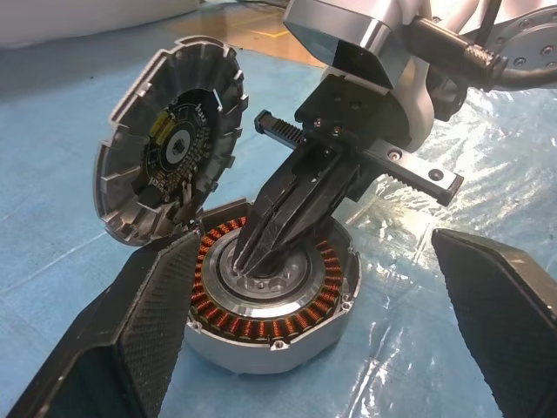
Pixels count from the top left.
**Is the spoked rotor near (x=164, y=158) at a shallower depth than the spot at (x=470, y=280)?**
No

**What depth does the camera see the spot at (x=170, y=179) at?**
It's about 15.2 centimeters away.

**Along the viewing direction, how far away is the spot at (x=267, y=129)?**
It's roughly 19.5 centimeters from the lens.

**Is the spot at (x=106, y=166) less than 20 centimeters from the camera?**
Yes

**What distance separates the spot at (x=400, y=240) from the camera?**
Looks like 22.9 centimeters.

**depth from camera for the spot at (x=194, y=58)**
About 12.1 centimeters.

